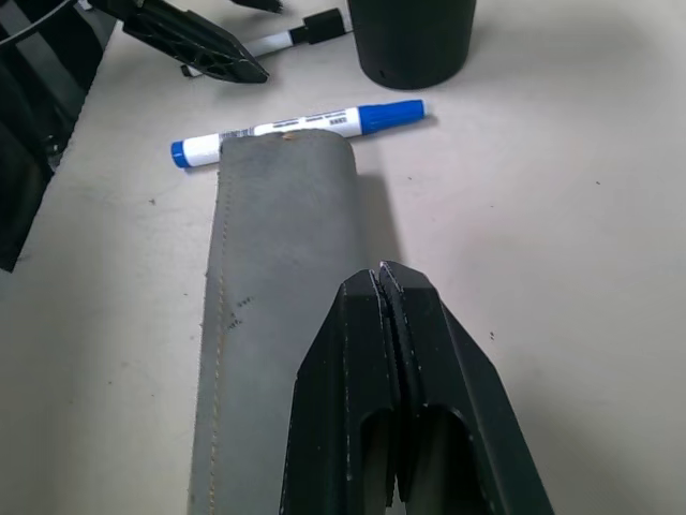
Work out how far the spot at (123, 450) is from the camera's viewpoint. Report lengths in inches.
6.0
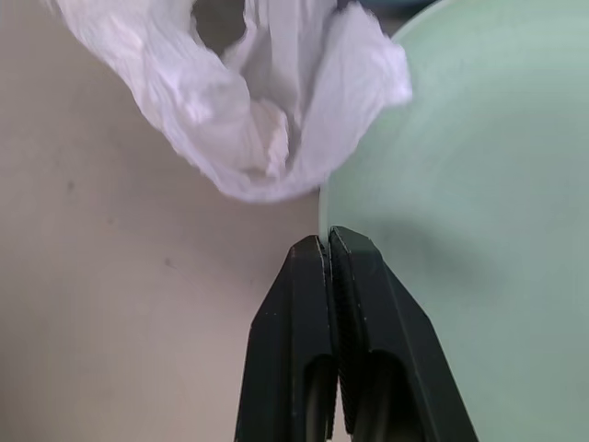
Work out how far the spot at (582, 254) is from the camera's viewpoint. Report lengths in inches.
4.3
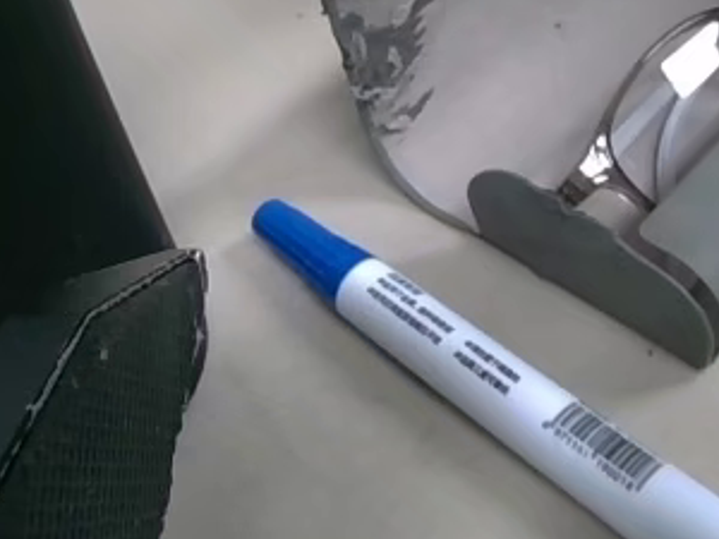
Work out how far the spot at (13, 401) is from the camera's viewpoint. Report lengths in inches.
2.7
